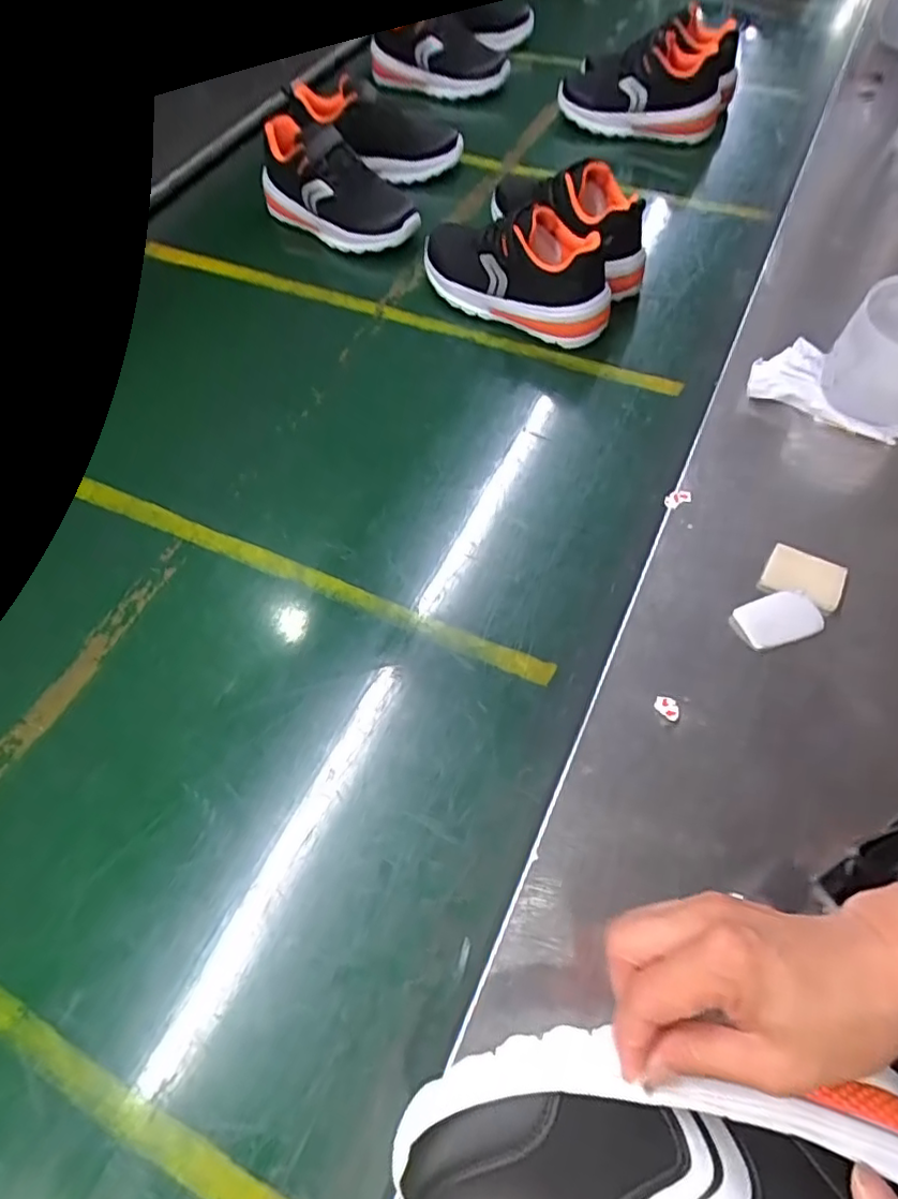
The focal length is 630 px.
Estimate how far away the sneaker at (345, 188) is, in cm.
75.7
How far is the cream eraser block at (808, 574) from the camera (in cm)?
48.1
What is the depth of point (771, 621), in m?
0.460
